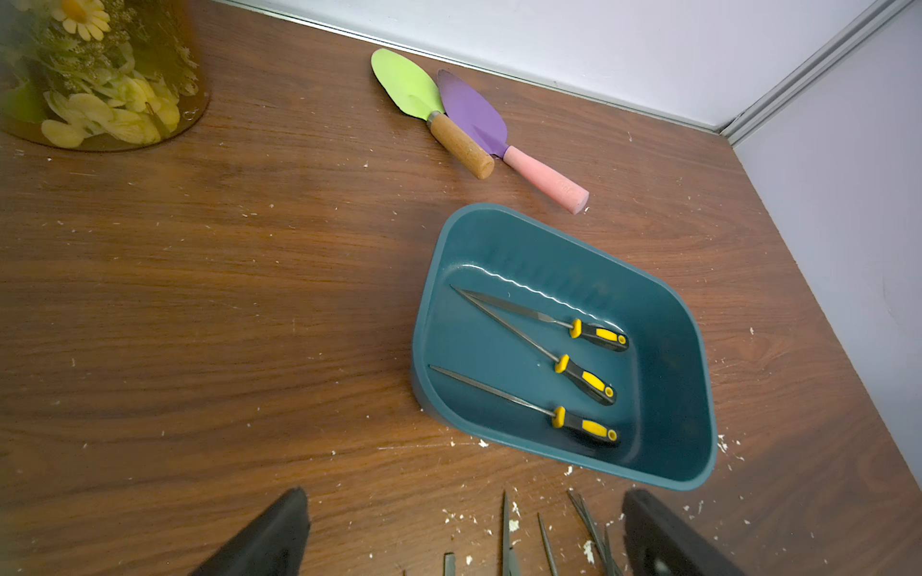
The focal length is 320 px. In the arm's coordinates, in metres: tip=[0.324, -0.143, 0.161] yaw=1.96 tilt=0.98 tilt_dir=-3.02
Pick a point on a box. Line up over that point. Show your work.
Box: at (524, 249)
Spot straight below the gripper: (382, 489)
Offset right in the image ≈ 0.102 m
Offset up in the image ≈ 0.180 m
Image right, in the arm's axes = (cos(yaw), sin(yaw)) = (cos(1.96), sin(1.96)) = (-0.379, 0.925)
Image up, in the arm's axes = (-sin(yaw), cos(yaw)) = (-0.925, -0.379)
Move = offset right · image right + offset up · image up = 0.102 · (-0.379, 0.925) + 0.180 · (-0.925, -0.379) = (-0.205, 0.026) m
New position = tip + move = (0.324, -0.143) + (-0.205, 0.026) = (0.119, -0.117) m
Length of the move = √((-0.205)² + 0.026²) = 0.207 m
Lined up to begin with (within 0.02 m)? 0.207 ≥ 0.02, so no
